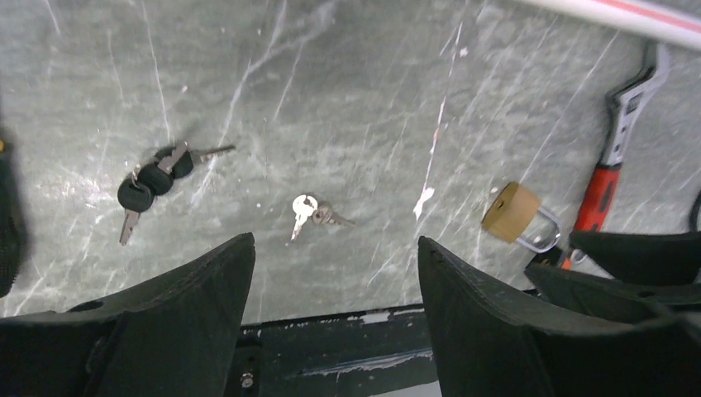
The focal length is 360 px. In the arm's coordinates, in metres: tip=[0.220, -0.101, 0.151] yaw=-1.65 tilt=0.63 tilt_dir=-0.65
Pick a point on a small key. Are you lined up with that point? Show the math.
Small key: pixel (325, 217)
Where the gripper would land if lowered straight down: (274, 159)
Error right in the picture ≈ 0.040 m
Error up in the picture ≈ -0.053 m
Picture right, in the arm's axes = (cos(yaw), sin(yaw)) = (cos(-1.65), sin(-1.65)) = (-0.079, -0.997)
Picture up, in the arm's axes = (-sin(yaw), cos(yaw)) = (0.997, -0.079)
Move = error right * picture right + error up * picture up = 0.040 * (-0.079, -0.997) + (-0.053) * (0.997, -0.079) = (-0.056, -0.036) m
Target = tip + move = (0.220, -0.101) + (-0.056, -0.036) = (0.164, -0.137) m
Distance to move = sqrt((-0.056)^2 + (-0.036)^2) = 0.067 m
Lined up (within 0.02 m)? 0.067 >= 0.02, so no
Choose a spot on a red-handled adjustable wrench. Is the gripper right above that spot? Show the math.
Red-handled adjustable wrench: pixel (629, 97)
Where the gripper would land if lowered straight down: (274, 159)
Error right in the picture ≈ 0.356 m
Error up in the picture ≈ 0.041 m
Picture right, in the arm's axes = (cos(yaw), sin(yaw)) = (cos(-1.65), sin(-1.65)) = (-0.079, -0.997)
Picture up, in the arm's axes = (-sin(yaw), cos(yaw)) = (0.997, -0.079)
Move = error right * picture right + error up * picture up = 0.356 * (-0.079, -0.997) + 0.041 * (0.997, -0.079) = (0.013, -0.358) m
Target = tip + move = (0.220, -0.101) + (0.013, -0.358) = (0.233, -0.459) m
Distance to move = sqrt(0.013^2 + (-0.358)^2) = 0.358 m
Lined up (within 0.02 m)? 0.358 >= 0.02, so no
